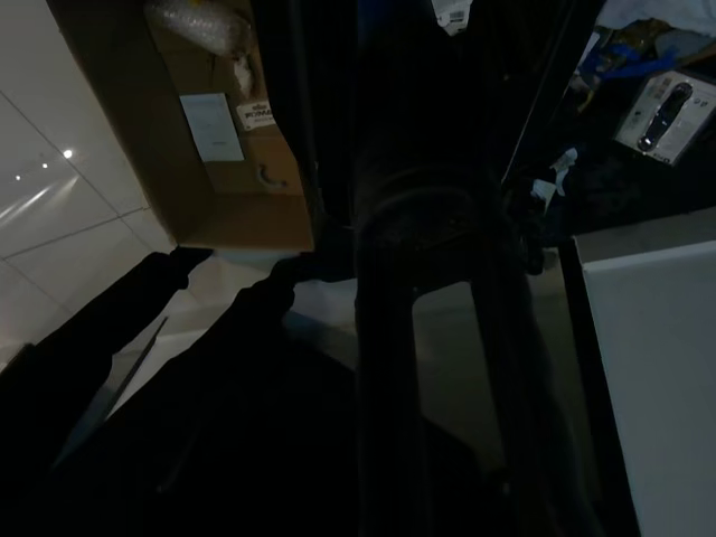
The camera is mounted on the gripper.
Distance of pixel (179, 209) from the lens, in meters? Approximately 0.631 m.
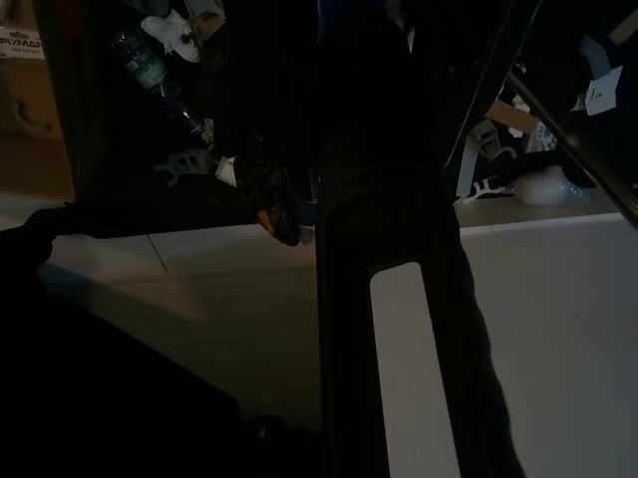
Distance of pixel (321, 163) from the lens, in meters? Approximately 0.069 m.
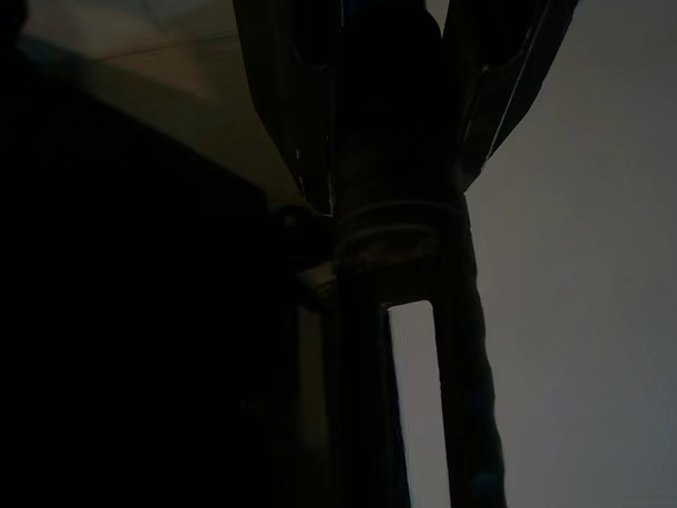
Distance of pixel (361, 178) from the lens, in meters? Approximately 0.072 m.
